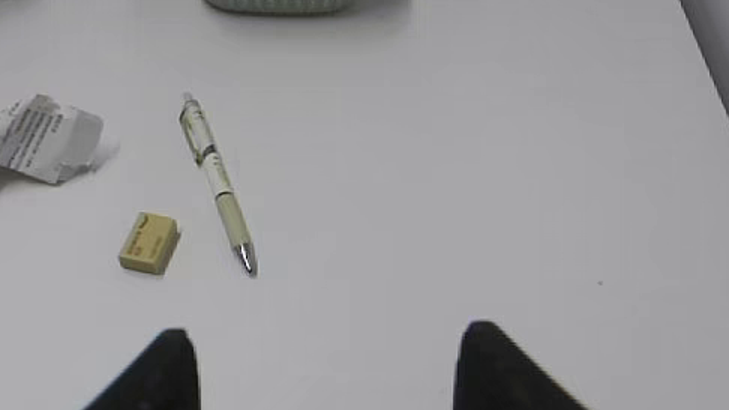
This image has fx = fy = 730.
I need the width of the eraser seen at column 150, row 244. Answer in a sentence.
The width of the eraser seen at column 150, row 244 is 2.4 centimetres.
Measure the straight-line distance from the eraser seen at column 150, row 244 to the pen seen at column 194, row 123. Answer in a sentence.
Measured in 3D, the distance from the eraser seen at column 150, row 244 to the pen seen at column 194, row 123 is 9.7 centimetres.
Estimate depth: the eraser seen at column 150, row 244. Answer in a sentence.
The eraser seen at column 150, row 244 lies at roughly 40.0 centimetres from the camera.
